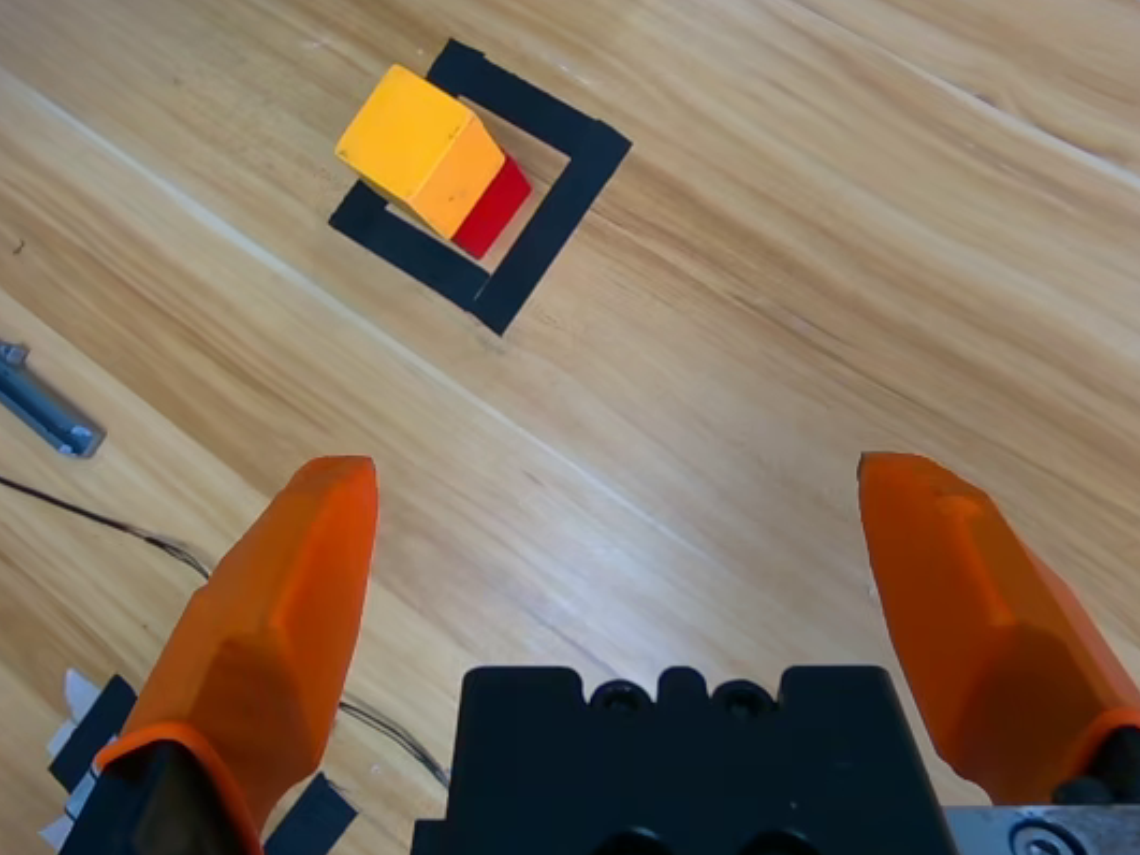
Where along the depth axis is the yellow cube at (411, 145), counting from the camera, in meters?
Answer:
Around 0.301 meters.
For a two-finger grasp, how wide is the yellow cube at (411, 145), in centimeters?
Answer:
The yellow cube at (411, 145): about 5.3 centimeters.
